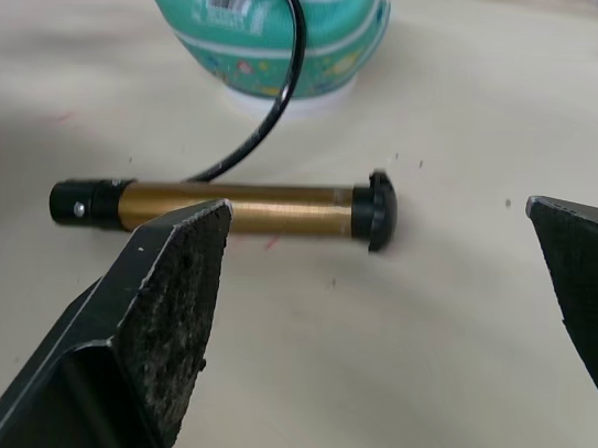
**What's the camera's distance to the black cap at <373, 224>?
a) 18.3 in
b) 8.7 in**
b) 8.7 in

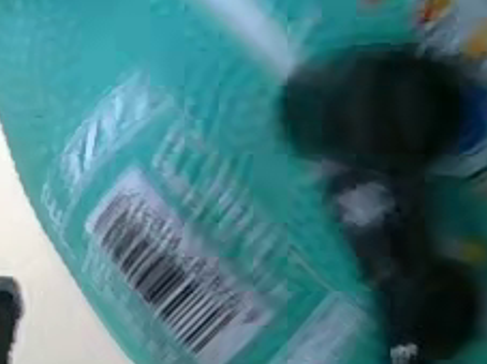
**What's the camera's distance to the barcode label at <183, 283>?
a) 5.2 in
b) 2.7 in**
a) 5.2 in

